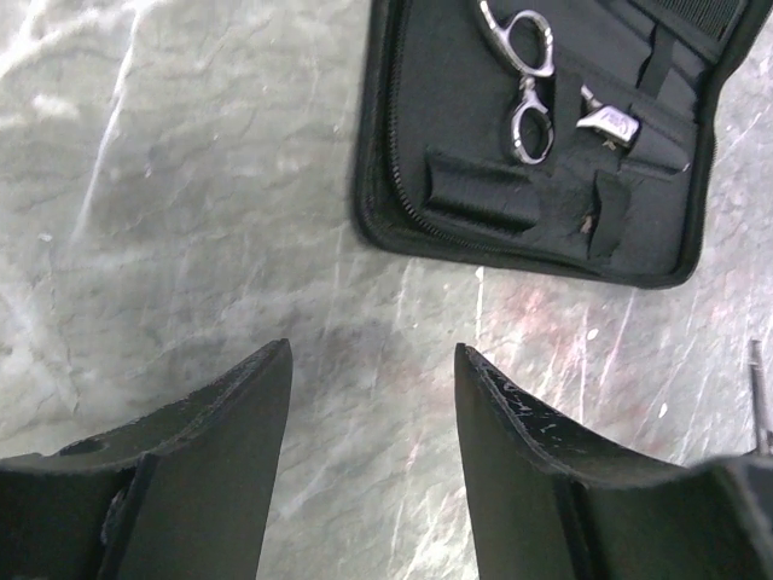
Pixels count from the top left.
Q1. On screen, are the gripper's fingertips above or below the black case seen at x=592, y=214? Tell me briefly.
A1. The gripper's fingertips appear below the black case seen at x=592, y=214 in the picture.

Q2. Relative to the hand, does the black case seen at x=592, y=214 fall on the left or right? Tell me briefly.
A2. Going by the photo, right.

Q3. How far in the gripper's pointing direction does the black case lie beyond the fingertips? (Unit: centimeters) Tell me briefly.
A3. The black case: 9.6 cm.

